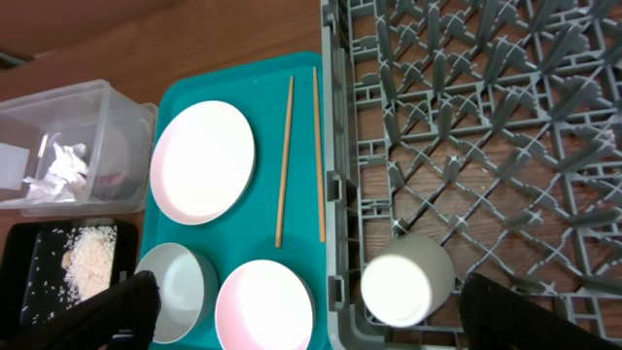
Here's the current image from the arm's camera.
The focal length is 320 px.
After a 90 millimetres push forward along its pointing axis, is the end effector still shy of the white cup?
yes
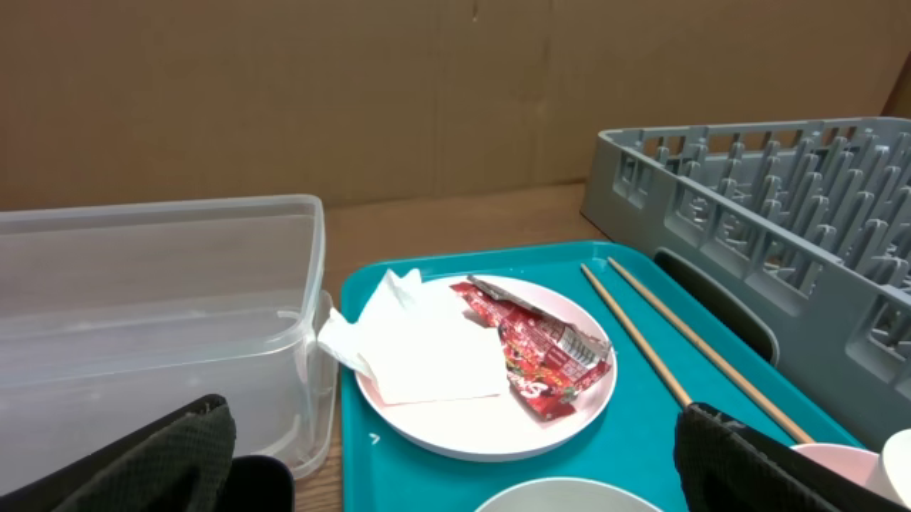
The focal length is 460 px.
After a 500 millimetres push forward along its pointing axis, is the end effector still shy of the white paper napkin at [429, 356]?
no
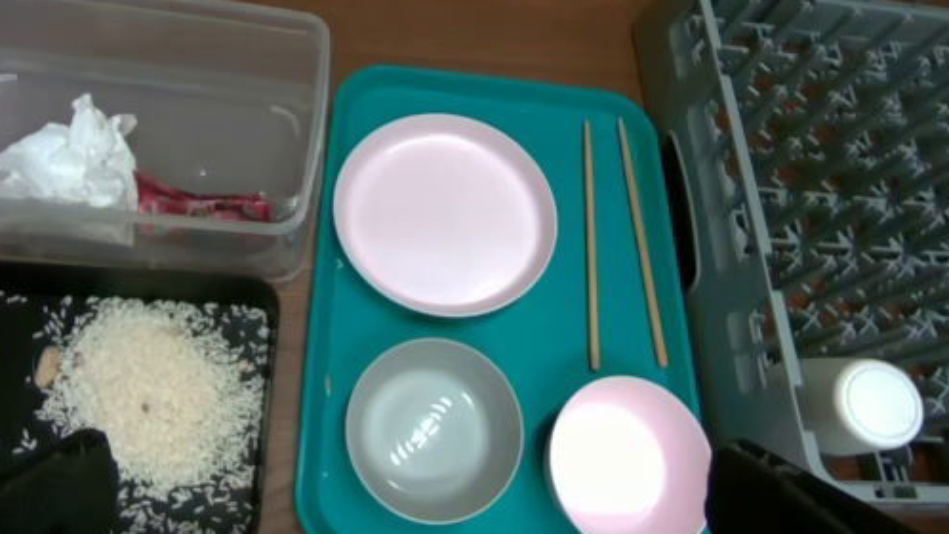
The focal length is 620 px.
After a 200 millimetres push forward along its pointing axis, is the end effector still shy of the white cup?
yes
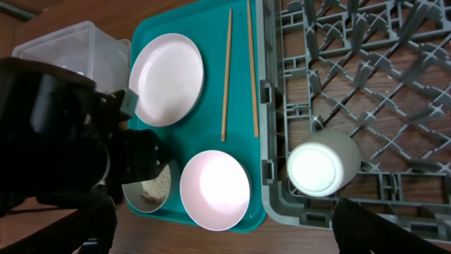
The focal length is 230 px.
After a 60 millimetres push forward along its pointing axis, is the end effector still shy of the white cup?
yes
